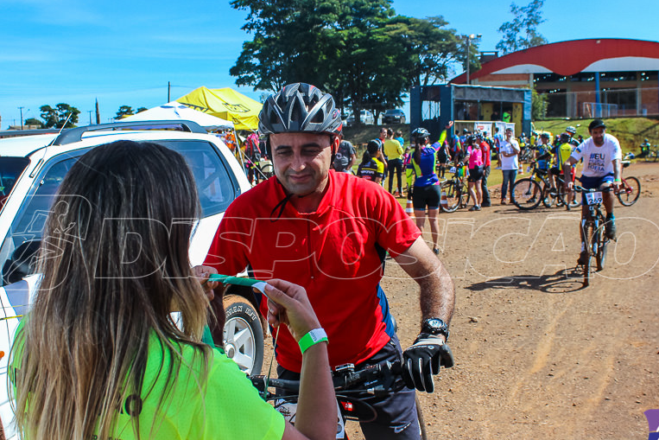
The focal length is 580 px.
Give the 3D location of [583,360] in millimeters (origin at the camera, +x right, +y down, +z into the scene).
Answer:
(2328, 1290, 5364)

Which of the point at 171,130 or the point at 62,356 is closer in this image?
the point at 62,356

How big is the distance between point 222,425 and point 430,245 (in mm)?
9546

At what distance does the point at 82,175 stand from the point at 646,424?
427 centimetres

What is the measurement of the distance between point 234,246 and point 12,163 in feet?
6.68

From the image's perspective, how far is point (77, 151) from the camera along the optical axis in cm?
396

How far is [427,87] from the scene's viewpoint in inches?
1610

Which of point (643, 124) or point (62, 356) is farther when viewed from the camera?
point (643, 124)

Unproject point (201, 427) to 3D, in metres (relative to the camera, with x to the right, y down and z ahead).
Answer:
(-0.28, 0.45, 1.26)

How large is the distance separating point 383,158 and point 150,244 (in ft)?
49.4

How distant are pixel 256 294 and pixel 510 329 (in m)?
3.02

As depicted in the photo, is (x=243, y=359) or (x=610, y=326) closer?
(x=243, y=359)

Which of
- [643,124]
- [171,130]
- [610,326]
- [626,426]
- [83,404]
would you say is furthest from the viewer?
[643,124]

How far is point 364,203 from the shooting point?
2.64m

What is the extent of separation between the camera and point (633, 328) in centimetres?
618

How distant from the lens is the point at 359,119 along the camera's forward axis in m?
52.5

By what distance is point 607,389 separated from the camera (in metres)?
4.75

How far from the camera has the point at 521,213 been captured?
603 inches

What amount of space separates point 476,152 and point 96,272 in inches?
587

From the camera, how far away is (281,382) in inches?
89.3

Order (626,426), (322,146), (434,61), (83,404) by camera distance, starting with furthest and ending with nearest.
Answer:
(434,61)
(626,426)
(322,146)
(83,404)

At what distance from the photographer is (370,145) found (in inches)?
579

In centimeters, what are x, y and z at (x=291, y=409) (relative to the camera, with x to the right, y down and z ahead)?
(-15, 74, 228)
